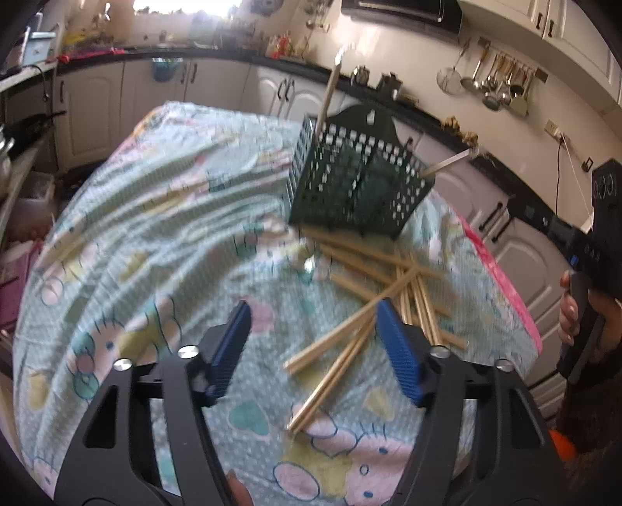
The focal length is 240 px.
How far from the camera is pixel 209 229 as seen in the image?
241 millimetres

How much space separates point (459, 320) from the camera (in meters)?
0.27

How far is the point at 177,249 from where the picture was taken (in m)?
0.21

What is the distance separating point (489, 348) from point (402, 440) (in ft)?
0.66

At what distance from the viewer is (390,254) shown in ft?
1.03

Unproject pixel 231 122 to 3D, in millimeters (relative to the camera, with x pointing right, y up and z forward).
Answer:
(-191, 303, 499)

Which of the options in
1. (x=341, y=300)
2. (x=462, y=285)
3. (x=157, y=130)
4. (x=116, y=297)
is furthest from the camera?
(x=157, y=130)

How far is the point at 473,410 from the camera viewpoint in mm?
167

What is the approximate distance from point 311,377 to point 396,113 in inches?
34.81

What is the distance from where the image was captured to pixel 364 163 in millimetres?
249

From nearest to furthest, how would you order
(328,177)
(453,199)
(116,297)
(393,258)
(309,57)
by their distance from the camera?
(116,297), (328,177), (393,258), (453,199), (309,57)

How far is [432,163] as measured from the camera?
73.2 centimetres

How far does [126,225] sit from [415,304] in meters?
0.34

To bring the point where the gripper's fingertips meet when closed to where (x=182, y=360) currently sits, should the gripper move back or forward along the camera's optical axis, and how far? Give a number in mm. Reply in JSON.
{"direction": "back", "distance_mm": 66}

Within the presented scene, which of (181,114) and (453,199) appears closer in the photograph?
(181,114)

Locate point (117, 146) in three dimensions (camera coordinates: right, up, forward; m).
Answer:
(-1.140, 0.598, 0.972)

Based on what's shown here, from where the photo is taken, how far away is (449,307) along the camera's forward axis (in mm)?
277

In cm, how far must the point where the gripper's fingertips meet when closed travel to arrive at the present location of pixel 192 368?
7.7

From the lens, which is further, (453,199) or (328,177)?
(453,199)

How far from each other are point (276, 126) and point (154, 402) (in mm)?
618

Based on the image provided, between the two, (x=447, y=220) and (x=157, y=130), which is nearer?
(x=157, y=130)

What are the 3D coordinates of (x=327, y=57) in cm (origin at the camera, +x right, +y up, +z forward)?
(12.8, 144.3, 139.3)

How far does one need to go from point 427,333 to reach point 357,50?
1.78 metres

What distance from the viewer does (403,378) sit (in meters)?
0.07

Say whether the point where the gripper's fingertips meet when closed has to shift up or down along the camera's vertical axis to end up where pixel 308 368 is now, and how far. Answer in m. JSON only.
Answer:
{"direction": "down", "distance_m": 0.059}

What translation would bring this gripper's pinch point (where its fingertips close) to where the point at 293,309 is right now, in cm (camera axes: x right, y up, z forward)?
(-1.5, -1.8, 7.4)

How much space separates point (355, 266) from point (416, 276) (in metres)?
0.09
